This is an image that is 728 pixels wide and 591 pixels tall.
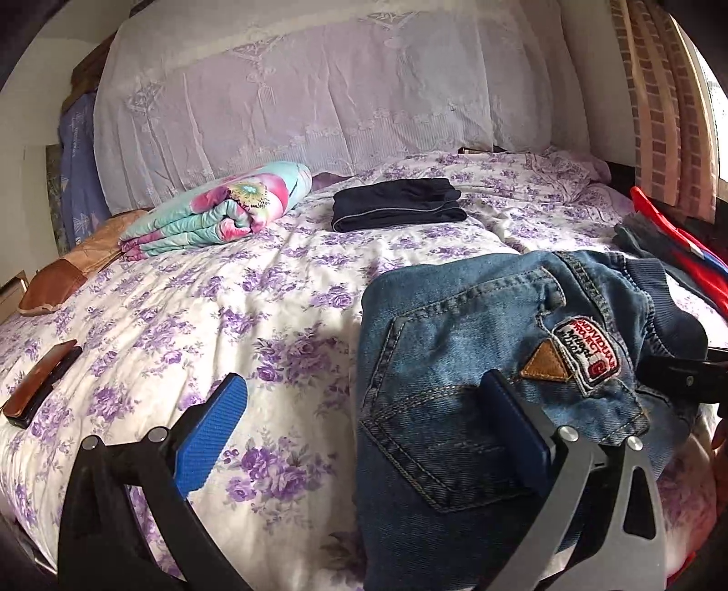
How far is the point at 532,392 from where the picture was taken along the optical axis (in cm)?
9.9

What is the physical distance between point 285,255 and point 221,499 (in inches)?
13.59

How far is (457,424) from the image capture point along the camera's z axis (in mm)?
97

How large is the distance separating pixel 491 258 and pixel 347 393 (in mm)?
123

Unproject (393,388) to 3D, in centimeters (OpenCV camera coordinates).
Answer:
(1.4, 4.0, 12.0)

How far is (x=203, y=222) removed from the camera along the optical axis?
486 mm

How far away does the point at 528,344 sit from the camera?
0.376 ft

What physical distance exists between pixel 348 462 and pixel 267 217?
485mm

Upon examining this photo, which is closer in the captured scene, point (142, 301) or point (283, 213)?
point (142, 301)

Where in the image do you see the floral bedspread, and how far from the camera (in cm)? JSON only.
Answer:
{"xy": [227, 318], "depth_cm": 25.4}

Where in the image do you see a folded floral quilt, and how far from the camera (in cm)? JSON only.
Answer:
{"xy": [218, 209], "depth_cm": 47.2}

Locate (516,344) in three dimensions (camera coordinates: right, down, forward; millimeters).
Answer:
(73, 22, 116)

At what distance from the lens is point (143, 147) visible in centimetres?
68.0

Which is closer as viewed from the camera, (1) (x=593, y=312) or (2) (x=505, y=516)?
(2) (x=505, y=516)

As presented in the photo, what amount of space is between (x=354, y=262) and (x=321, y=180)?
595 mm

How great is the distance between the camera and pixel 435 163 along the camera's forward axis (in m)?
0.70

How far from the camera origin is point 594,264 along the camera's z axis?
0.429 feet

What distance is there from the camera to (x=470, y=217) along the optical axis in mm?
513

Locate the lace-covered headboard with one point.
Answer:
(318, 91)

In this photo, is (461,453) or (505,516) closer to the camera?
(505,516)
